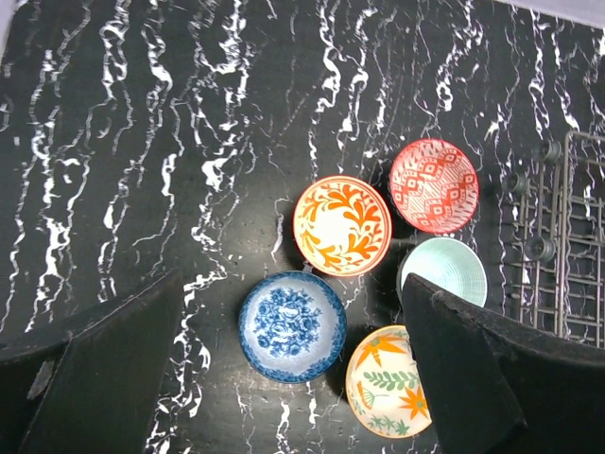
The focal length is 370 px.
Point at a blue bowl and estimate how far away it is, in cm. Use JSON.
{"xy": [293, 319], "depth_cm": 44.0}
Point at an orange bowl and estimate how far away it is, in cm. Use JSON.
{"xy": [341, 217], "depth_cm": 46.1}
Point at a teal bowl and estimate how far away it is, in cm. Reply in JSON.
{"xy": [444, 260], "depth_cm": 46.5}
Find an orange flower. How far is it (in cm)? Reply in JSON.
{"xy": [417, 402], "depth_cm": 43.3}
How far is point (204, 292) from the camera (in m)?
0.434
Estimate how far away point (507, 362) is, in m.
0.074
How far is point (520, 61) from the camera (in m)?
0.564
